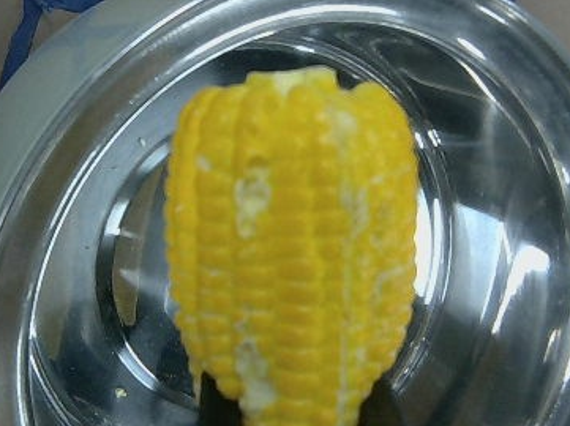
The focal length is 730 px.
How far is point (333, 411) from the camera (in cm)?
13.7
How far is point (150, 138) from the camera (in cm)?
29.0
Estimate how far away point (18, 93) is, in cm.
25.7
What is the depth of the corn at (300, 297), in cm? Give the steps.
True size ≈ 4.8 cm
Endpoints: (172, 297), (411, 297)
Apparent size = 411 − 172 = 239 px
Depth = focal length × true size / apparent size = 730 × 4.8 / 239 = 14.7 cm
